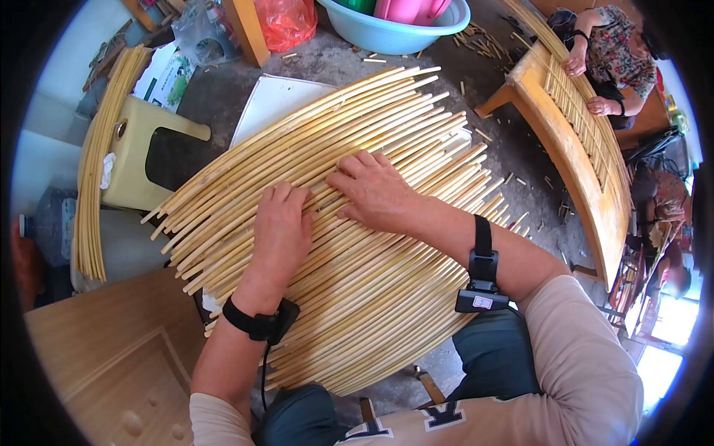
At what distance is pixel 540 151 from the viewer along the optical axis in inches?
26.56

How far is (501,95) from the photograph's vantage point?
474 mm

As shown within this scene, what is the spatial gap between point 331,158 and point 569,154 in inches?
24.16

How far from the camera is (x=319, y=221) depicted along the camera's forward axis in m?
0.329

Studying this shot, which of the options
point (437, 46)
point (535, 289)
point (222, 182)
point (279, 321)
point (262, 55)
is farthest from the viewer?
point (437, 46)

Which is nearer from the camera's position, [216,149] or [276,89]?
[276,89]

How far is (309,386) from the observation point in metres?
0.333

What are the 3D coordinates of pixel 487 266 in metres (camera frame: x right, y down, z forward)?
(0.148, 0.053, 0.228)

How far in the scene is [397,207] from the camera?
262mm

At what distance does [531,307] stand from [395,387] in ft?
1.974

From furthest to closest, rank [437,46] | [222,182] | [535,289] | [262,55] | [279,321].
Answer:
[437,46], [262,55], [222,182], [279,321], [535,289]

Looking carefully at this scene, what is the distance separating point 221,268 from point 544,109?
2.570ft

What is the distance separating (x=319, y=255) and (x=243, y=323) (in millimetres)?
147

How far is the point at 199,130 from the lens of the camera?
1.620 ft

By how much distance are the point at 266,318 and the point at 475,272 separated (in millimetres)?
256

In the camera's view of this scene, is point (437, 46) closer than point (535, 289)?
No

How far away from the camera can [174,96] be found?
18.65 inches

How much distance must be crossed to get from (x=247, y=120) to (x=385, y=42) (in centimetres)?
43.8

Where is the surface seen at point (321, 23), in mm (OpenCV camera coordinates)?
(-131, -695, 574)

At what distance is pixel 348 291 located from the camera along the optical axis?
337 millimetres

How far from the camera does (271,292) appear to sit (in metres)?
0.236

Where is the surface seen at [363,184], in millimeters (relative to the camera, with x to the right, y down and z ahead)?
(6, -43, 274)

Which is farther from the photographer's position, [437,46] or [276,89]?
[437,46]
